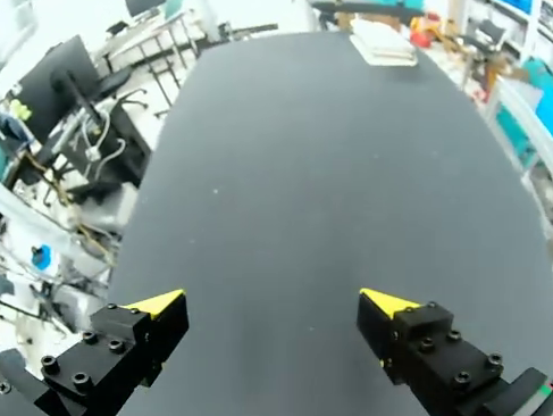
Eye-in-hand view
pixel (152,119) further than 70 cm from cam Yes.
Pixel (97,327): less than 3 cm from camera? No.
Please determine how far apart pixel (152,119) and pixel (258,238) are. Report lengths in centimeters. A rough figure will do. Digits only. 202
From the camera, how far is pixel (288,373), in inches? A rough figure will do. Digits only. 8
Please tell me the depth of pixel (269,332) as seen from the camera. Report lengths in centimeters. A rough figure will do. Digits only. 23
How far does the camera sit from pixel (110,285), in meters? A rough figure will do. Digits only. 0.27
